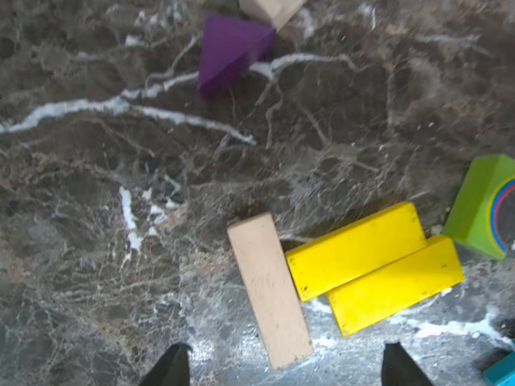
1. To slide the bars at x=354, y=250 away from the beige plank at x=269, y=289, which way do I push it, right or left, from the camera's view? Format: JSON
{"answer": "right"}
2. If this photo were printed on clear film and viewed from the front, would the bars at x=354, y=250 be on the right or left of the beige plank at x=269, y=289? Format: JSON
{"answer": "right"}
